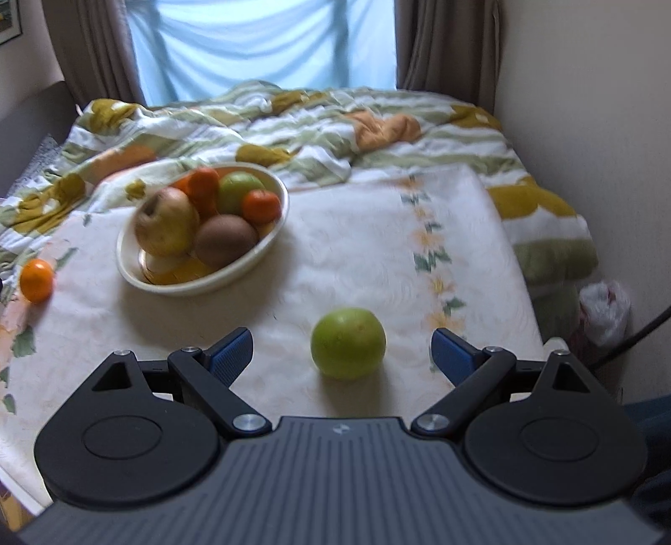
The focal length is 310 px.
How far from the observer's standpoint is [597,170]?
55.2 centimetres

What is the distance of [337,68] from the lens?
1266mm

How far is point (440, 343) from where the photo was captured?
0.117 meters

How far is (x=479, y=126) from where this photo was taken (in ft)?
2.792

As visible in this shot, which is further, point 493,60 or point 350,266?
point 493,60

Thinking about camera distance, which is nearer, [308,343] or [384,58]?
[308,343]

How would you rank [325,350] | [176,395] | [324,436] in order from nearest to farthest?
[324,436] → [176,395] → [325,350]

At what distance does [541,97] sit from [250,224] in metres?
0.975

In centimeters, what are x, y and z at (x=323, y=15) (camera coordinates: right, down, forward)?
(-7.0, -106.9, 107.7)

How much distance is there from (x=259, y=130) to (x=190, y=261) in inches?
29.81

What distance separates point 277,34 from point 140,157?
0.858 meters

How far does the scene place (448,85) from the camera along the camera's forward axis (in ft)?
3.783

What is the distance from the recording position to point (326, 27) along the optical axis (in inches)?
44.21

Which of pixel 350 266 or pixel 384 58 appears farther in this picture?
pixel 384 58

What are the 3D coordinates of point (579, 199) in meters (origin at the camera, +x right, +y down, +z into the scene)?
(0.641, -0.154, 0.642)

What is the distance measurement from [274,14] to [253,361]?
1455 mm

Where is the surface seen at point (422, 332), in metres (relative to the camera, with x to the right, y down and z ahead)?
(0.064, 0.058, 0.231)

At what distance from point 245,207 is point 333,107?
2.636ft

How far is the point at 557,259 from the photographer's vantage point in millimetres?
413

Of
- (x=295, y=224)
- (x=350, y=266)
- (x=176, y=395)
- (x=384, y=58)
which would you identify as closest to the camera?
(x=176, y=395)

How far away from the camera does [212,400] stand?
0.207 feet

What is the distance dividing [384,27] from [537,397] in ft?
4.962

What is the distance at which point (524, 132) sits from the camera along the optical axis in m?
0.887
